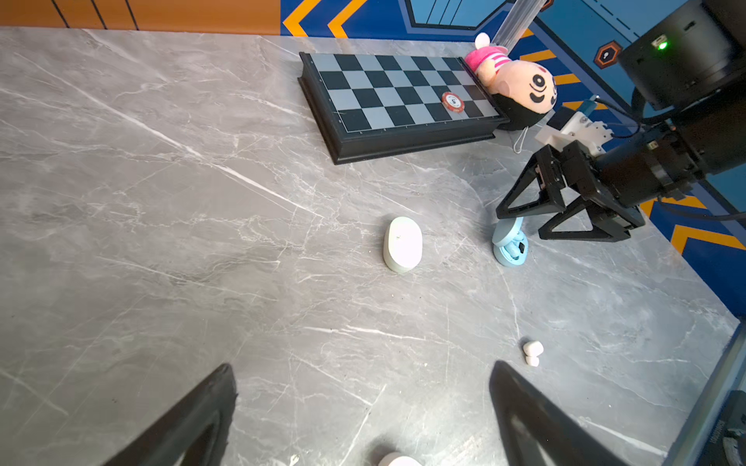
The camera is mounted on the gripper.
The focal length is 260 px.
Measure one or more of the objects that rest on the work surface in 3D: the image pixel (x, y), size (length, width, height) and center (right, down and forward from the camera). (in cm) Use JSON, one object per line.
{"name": "white round object", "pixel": [403, 246], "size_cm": [5.8, 4.1, 2.6], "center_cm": [3.0, 1.5, 29.9]}

